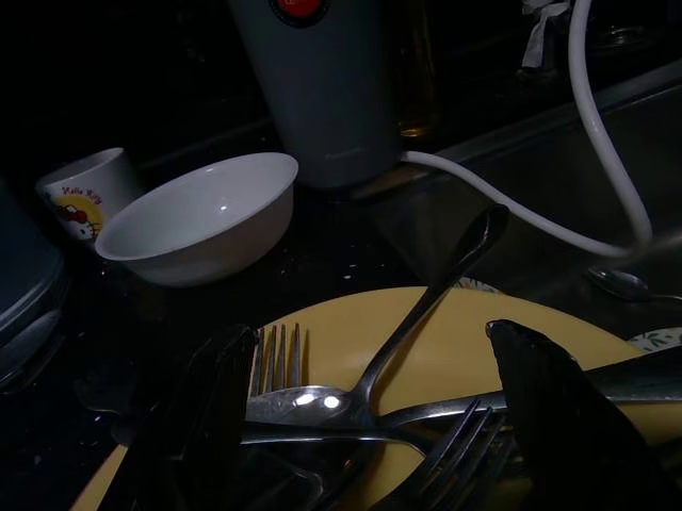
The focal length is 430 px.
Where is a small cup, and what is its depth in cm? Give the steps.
Pixel: (88, 191)
Edges: (57, 218), (128, 163)
Span in pixels = sqrt((128 - 57)^2 + (218 - 163)^2) = 90 px
Actual span: about 7.6 cm
Distance = focal length * actual span / span in pixels = 430 * 7.6 / 90 = 36.3 cm
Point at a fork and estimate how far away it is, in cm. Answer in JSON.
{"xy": [443, 483], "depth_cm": 12.8}
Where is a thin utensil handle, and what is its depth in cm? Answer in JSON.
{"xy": [482, 234], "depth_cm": 21.3}
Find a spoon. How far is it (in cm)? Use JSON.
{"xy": [318, 405], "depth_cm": 16.2}
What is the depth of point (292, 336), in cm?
20.3
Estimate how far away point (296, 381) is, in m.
0.183
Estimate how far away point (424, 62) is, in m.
0.395
